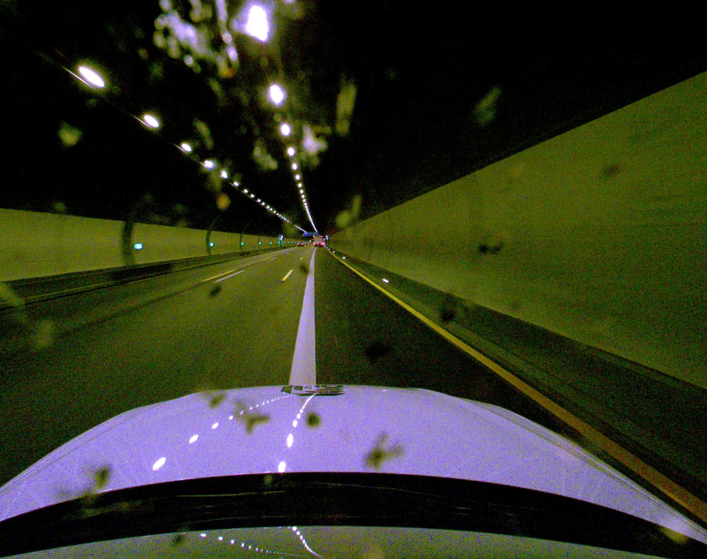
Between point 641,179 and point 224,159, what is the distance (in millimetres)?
27407

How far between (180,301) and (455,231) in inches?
300

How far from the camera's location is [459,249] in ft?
34.7

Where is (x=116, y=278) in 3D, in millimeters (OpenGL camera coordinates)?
(-8896, 4, -13377)

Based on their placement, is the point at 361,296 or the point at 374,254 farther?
the point at 374,254

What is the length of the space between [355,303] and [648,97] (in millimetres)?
6620

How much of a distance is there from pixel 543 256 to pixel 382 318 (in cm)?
301

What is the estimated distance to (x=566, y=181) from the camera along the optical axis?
6.17 meters

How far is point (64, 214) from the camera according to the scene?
690 inches

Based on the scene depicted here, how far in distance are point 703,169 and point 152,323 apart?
8066 millimetres

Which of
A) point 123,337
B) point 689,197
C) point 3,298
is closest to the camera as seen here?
point 689,197

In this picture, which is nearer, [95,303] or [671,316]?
[671,316]

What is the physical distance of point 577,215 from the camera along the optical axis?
19.7 ft

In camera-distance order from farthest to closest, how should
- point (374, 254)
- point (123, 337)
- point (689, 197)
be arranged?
point (374, 254) > point (123, 337) > point (689, 197)

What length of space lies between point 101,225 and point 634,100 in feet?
80.9

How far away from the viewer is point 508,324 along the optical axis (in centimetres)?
683

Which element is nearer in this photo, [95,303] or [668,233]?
[668,233]

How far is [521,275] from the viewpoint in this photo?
24.7ft

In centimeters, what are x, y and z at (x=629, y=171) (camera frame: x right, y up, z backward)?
(332, 133, -502)

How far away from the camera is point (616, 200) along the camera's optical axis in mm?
5313

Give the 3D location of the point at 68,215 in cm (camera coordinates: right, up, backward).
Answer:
(-1476, 318, -1787)

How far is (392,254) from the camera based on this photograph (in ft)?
62.2

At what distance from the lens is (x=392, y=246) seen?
1925 cm
